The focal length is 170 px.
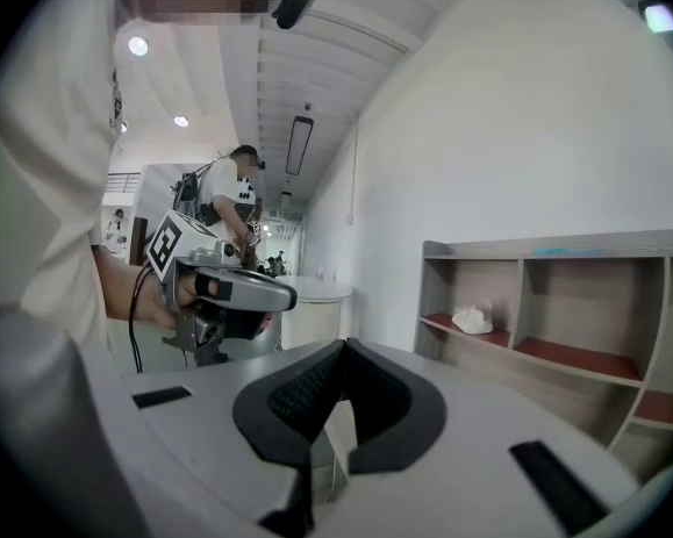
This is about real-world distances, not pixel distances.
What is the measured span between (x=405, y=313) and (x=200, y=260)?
33.23 inches

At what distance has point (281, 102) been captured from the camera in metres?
1.42

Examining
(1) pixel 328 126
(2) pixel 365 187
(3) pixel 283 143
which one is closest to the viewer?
(2) pixel 365 187

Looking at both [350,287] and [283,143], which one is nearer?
[350,287]

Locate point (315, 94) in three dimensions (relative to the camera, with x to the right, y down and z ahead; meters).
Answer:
(-0.256, -1.775, 1.311)

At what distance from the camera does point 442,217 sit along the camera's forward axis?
2.032 feet

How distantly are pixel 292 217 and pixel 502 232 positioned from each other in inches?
185.93

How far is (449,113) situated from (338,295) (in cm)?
110.2

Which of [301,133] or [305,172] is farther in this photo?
[305,172]

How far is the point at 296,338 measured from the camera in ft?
3.40

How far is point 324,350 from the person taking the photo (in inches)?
3.89

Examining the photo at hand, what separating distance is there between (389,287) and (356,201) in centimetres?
88.6

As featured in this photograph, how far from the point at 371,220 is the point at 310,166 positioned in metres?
2.26

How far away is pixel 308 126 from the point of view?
4.637 ft

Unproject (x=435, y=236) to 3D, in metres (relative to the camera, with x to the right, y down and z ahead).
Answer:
(0.412, -0.133, 0.656)

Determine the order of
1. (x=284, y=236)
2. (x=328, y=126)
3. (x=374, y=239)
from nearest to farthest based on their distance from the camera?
(x=374, y=239), (x=328, y=126), (x=284, y=236)

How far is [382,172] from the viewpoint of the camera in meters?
1.07

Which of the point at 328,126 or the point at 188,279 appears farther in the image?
the point at 328,126

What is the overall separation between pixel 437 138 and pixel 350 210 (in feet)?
3.43

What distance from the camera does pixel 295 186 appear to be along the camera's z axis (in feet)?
11.89

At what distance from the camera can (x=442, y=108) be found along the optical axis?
54.5 cm

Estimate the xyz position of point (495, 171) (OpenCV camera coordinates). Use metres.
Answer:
(0.514, -0.311, 0.385)

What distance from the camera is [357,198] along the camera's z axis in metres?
1.45
